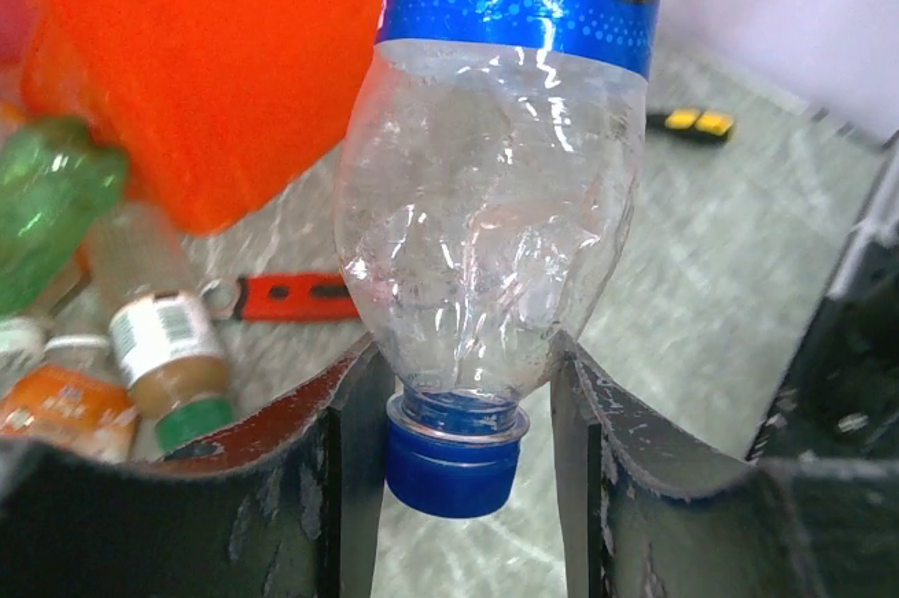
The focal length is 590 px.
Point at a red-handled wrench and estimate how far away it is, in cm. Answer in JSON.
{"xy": [273, 296], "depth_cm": 39.8}
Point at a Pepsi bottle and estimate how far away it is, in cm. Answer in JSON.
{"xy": [487, 172], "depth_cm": 10.3}
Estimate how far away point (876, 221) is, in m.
0.528
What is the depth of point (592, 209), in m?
0.111
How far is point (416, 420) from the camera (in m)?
0.119
